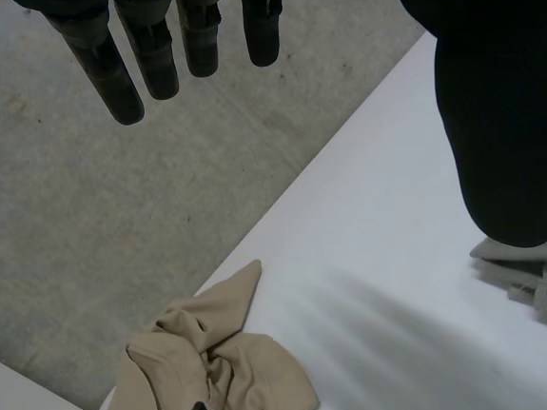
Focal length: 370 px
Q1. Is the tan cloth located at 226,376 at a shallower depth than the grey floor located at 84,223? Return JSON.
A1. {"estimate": true}

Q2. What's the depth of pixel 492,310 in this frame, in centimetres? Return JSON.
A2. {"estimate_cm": 23.5}

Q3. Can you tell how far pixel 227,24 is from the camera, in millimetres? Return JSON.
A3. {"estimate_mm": 652}

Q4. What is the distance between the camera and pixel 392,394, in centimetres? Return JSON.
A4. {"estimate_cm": 24.3}

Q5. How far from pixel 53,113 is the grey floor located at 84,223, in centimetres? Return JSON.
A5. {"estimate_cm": 17.8}

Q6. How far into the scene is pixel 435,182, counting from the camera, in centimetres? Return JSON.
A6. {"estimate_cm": 37.4}

